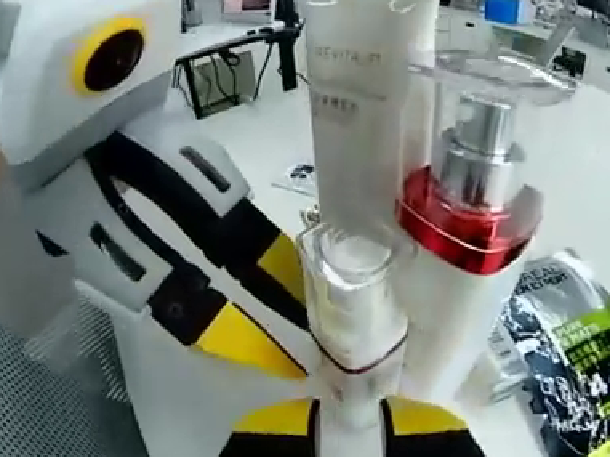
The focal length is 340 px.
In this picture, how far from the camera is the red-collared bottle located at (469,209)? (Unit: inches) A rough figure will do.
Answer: About 3 in.
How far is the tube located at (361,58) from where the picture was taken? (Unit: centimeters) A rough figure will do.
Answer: About 9 cm.
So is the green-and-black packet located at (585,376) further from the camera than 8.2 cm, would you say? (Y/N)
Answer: Y.
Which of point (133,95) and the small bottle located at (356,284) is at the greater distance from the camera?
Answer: Point (133,95).
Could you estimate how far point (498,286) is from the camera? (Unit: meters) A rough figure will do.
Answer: About 0.08 m.
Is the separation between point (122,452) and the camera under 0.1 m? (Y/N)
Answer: N.
